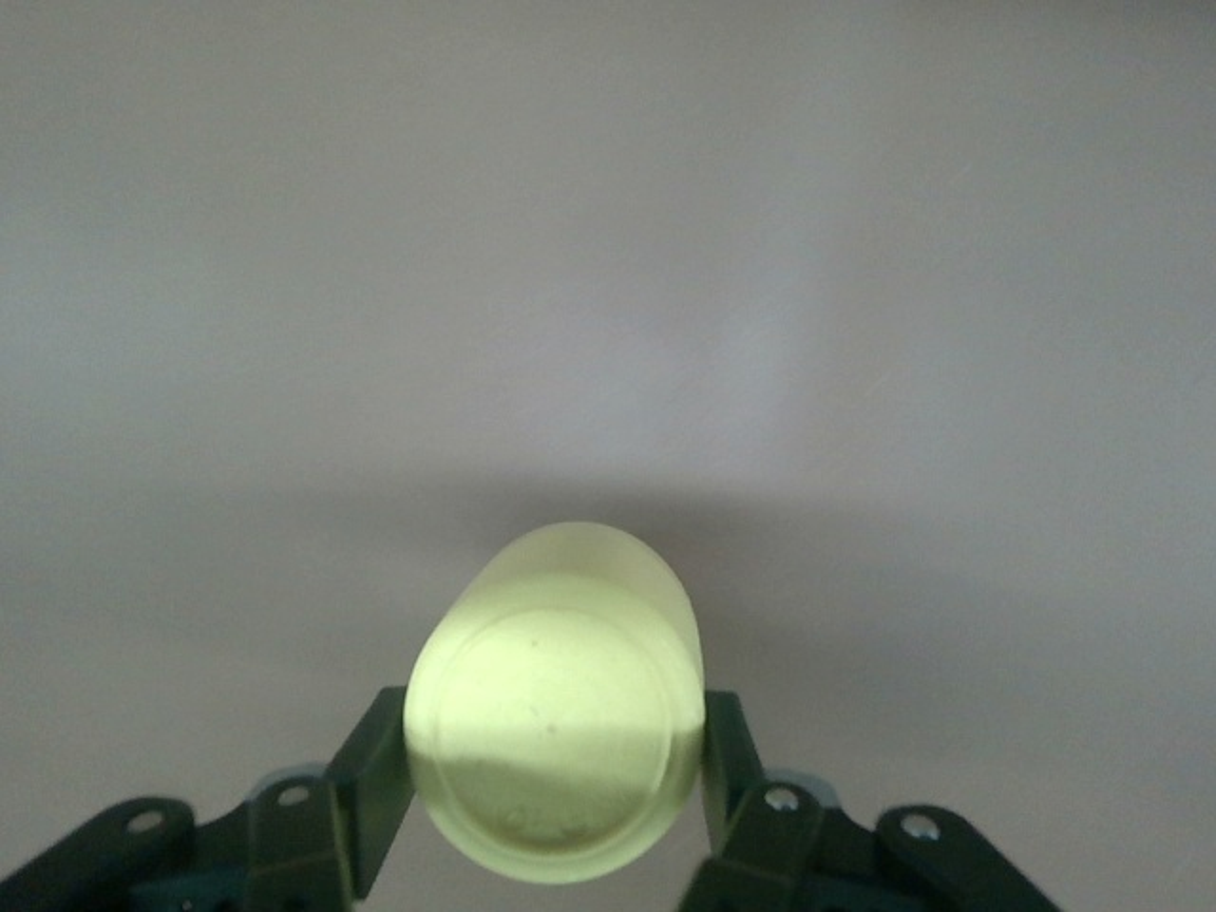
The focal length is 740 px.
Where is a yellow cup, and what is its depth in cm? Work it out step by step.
Location: (555, 698)
Endpoints: (405, 703), (702, 703)
Apparent size = 702 - 405 = 297 px
Physical size ≈ 5.5 cm
Depth = focal length * physical size / apparent size = 740 * 5.5 / 297 = 13.7 cm
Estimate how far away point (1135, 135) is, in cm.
29.3
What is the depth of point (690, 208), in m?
0.31
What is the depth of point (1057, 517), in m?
0.30
